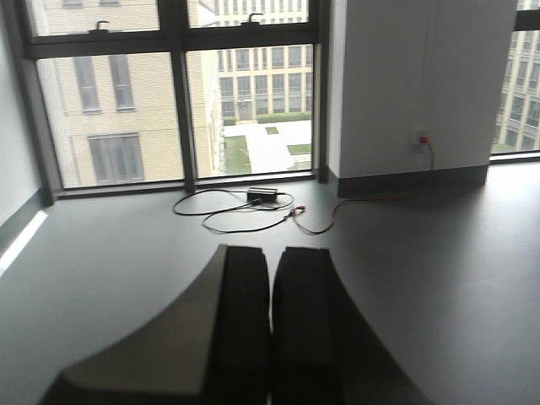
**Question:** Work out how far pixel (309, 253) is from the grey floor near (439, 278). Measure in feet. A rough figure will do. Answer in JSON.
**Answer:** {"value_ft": 6}

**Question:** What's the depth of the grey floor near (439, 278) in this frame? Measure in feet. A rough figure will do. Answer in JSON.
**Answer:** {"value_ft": 5}

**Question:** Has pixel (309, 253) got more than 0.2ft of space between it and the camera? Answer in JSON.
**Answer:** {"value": true}

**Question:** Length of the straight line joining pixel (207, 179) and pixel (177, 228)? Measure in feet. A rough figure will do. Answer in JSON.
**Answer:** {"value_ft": 2}

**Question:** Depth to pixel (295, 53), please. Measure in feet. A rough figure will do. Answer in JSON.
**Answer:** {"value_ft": 8}

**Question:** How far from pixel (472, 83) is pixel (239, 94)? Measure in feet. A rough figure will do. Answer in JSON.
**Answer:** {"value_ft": 4}

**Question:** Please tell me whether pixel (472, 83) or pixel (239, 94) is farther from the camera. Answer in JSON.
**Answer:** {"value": "pixel (239, 94)"}

